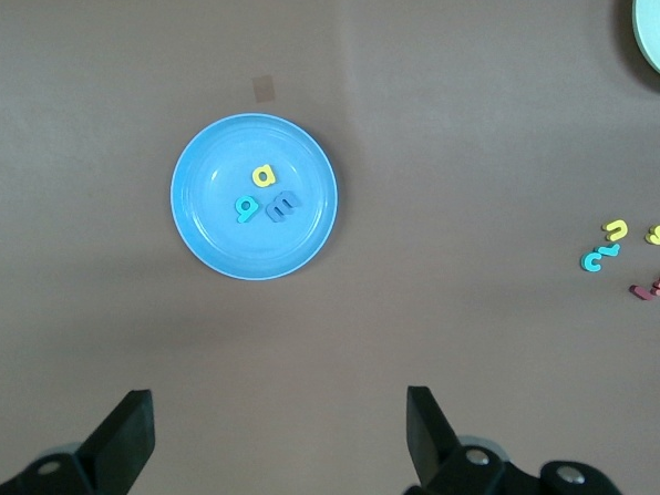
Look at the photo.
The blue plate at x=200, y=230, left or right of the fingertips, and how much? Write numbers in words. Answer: left: five inches
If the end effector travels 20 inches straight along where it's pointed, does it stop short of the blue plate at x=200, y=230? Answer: nope
